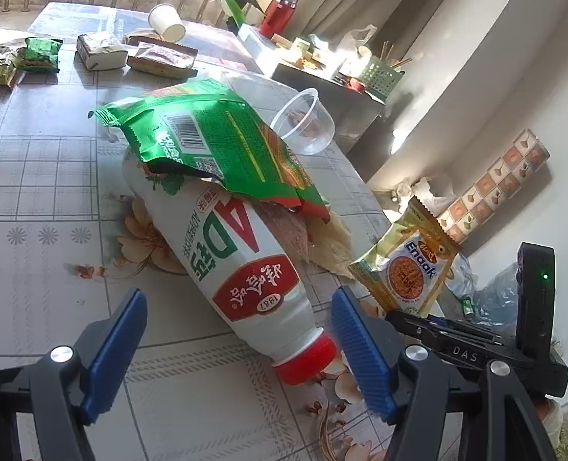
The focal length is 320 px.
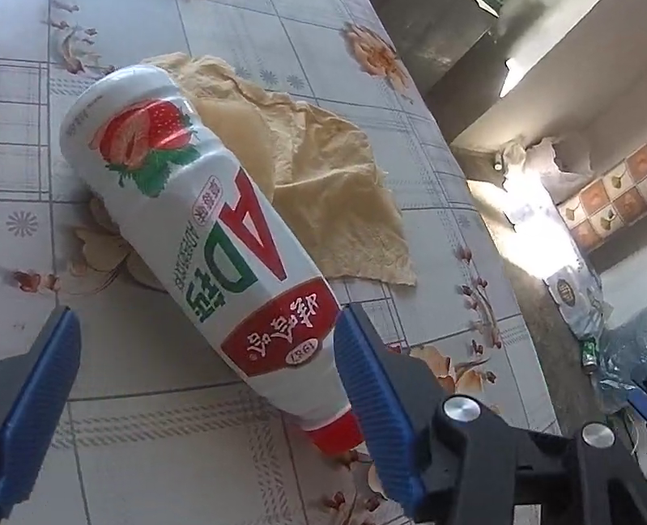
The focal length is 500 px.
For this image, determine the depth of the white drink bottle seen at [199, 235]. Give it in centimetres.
19.1 centimetres
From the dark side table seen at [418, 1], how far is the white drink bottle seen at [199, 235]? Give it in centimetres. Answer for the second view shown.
101.2 centimetres
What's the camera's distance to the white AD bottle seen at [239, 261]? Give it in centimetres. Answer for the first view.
17.3 centimetres
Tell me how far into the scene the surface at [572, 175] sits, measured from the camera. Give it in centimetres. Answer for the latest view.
151.0 centimetres
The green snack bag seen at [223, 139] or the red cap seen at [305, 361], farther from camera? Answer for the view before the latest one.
the green snack bag
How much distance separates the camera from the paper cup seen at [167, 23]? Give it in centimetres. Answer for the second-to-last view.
51.7 centimetres
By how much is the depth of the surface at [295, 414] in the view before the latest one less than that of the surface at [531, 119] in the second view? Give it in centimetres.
127.3 centimetres
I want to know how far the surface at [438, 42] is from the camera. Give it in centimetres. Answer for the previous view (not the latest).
105.8 centimetres
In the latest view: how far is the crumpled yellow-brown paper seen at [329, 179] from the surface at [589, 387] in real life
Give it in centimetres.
146.1 centimetres
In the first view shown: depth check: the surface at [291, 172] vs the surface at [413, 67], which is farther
the surface at [413, 67]
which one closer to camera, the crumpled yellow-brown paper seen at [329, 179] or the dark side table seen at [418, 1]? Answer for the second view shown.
the crumpled yellow-brown paper
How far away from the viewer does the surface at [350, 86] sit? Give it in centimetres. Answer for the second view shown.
40.2 centimetres
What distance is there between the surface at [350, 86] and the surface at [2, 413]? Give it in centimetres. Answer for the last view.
38.3 centimetres
